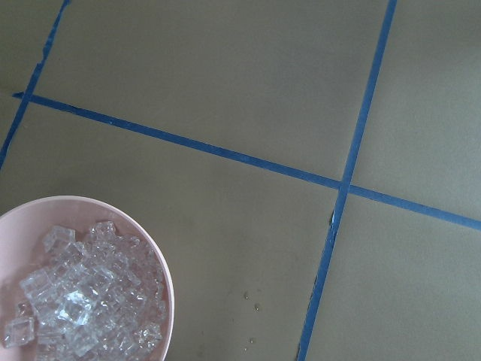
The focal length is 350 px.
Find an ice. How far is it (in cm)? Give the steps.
Pixel: (19, 330)
Opposite edges: (18, 317), (20, 345)
Span in the image = √((20 − 18)² + (345 − 317)²) = 28 px
Real span ≈ 2.6 cm
Depth = focal length × real span ÷ span in the image = 350 × 2.6 ÷ 28 = 32.5 cm
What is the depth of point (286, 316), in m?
0.383
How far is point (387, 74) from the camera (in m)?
0.424
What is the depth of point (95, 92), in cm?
43.0
